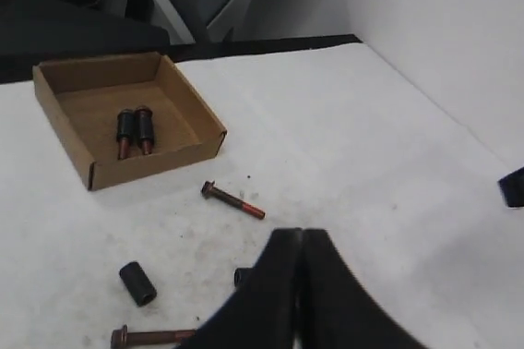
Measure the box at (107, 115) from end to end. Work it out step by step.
True size ≈ 15.8 cm
Edge pixels: (54, 130), (194, 91)
Apparent size = sqrt((194 - 54)^2 + (130 - 91)^2) = 145 px
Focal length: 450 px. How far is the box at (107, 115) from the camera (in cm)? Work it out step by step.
Depth = focal length * true size / apparent size = 450 * 15.8 / 145 = 49.0 cm
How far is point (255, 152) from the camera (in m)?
0.58
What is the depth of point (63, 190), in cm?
43.9
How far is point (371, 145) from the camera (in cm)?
68.4
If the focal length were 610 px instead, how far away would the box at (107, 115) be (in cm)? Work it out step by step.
Depth = focal length * true size / apparent size = 610 * 15.8 / 145 = 66.5 cm
